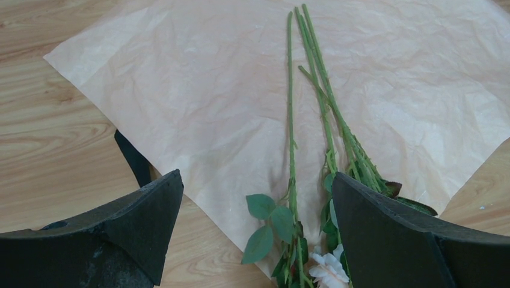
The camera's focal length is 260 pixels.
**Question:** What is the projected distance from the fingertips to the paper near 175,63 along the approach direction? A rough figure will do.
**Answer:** Approx. 0.23 meters

